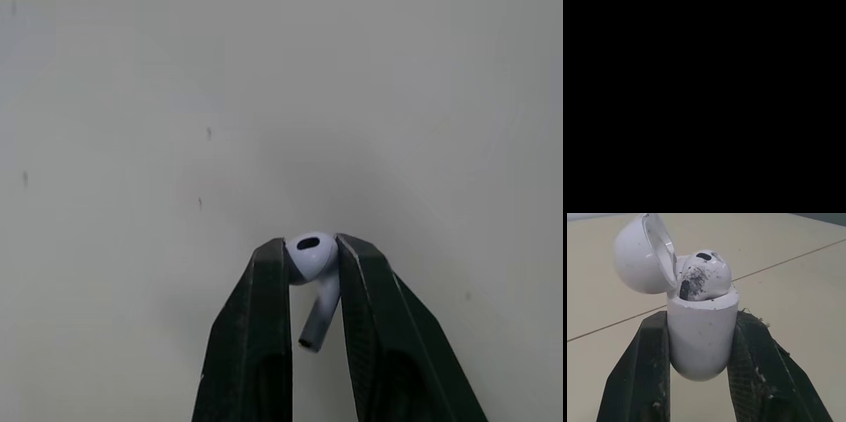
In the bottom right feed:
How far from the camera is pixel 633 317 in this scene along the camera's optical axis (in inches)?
10.88

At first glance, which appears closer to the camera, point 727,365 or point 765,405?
point 765,405

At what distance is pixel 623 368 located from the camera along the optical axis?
64mm

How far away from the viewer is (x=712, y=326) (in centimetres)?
7.2

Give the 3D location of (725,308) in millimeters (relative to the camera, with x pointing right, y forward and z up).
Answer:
(5, 71, 2)

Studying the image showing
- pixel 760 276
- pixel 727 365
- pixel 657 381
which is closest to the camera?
pixel 657 381

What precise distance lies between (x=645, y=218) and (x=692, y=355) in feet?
0.13

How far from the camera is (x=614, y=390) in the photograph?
61mm

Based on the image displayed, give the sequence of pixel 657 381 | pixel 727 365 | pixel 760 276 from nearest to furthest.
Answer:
1. pixel 657 381
2. pixel 727 365
3. pixel 760 276

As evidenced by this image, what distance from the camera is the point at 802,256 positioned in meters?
0.46

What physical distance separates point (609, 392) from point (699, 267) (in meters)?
0.04

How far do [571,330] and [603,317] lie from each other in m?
0.03

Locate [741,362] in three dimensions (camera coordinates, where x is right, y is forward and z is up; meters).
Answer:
(0.009, 0.074, -0.012)

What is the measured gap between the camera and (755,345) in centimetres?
7.1

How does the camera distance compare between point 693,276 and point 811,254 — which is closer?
point 693,276

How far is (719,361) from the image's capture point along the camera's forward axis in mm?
80

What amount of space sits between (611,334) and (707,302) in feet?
0.66

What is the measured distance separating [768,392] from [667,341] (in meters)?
0.03

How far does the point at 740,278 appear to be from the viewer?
1.225ft

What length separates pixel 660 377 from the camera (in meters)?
0.06

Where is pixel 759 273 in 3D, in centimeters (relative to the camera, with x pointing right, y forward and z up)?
(7.3, 39.0, 6.2)

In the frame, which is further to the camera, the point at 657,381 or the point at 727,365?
the point at 727,365
